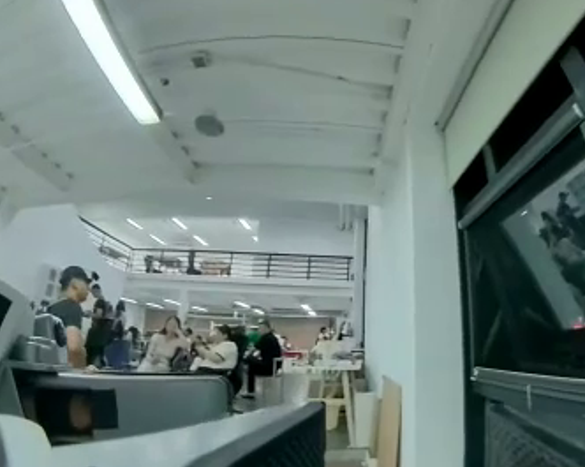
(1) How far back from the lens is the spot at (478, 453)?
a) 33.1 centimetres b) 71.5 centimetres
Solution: b)
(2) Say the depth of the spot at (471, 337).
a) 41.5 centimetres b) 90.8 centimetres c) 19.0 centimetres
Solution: b)
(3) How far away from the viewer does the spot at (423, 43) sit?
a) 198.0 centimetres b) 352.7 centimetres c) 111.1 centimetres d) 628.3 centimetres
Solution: c)
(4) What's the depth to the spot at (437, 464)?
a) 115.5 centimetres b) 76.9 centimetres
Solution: b)
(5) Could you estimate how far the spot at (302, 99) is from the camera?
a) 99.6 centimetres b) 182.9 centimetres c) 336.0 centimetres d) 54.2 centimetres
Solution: b)
